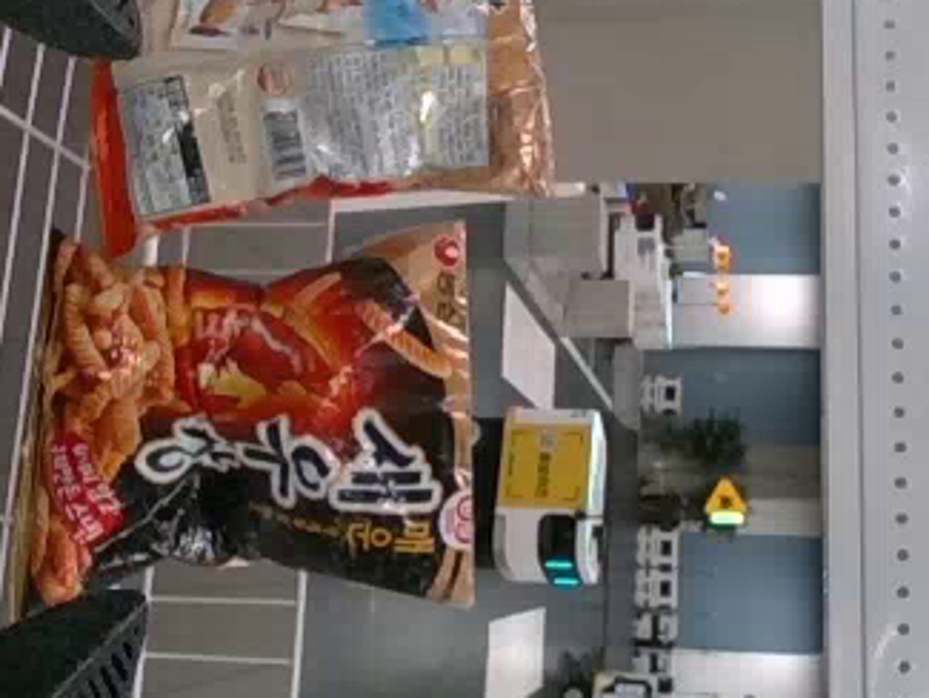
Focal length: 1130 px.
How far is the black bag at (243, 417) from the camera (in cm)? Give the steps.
Physical size: about 18.6 cm
Edge pixels: (31, 420), (474, 414)
Size in the image = sqrt((474 - 31)^2 + (420 - 414)^2) = 443 px
Depth = focal length * physical size / size in the image = 1130 * 18.6 / 443 = 47.4 cm
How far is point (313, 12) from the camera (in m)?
0.518
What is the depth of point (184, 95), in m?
0.514
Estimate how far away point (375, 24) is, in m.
0.522
